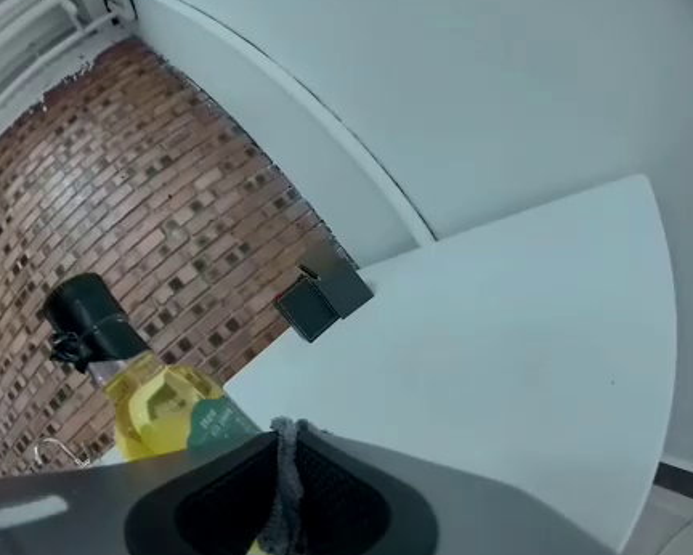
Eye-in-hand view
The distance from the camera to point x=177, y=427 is 6.3 cm.
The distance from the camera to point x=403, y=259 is 58.0 cm.
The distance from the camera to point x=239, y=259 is 76.3 cm.
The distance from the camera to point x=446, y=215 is 50.1 cm.
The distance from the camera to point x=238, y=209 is 77.8 cm.
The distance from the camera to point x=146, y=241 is 64.1 cm.
